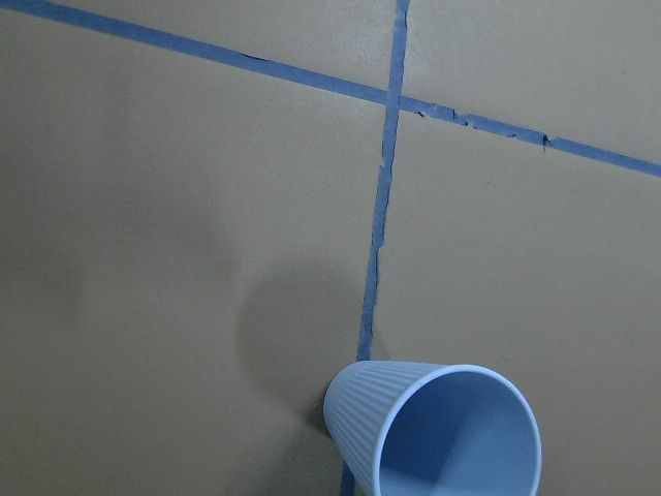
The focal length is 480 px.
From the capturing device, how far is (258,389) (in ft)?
0.930

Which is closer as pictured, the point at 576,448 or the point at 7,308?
the point at 7,308

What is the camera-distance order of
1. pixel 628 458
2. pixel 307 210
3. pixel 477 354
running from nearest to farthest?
pixel 307 210, pixel 477 354, pixel 628 458

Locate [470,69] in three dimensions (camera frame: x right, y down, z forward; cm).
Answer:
(10.0, -13.0, 34.4)

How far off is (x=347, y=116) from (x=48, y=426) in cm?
24.7

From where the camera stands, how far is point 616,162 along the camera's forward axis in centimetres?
38.3

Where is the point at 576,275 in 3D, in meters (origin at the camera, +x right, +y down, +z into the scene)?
(0.186, 0.019, 0.363)

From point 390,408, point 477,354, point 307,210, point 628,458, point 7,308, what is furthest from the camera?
point 628,458

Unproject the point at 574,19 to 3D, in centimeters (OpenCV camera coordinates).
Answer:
(19.3, -18.3, 37.8)

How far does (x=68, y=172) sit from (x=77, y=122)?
28 millimetres

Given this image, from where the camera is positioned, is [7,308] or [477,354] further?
[477,354]

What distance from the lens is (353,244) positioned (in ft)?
1.011

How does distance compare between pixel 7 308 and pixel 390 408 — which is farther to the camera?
pixel 7 308

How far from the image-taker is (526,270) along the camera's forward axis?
34.8cm

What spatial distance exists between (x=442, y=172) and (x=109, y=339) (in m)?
0.233

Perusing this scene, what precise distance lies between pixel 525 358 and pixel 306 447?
16.8 centimetres

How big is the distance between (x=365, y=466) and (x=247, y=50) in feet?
0.793

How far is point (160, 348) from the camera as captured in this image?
268 mm

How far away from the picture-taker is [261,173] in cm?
29.2

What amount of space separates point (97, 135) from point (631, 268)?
1.289ft

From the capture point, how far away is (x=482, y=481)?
234 mm

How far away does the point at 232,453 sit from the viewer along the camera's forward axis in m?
0.276

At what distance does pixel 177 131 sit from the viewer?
0.278 meters
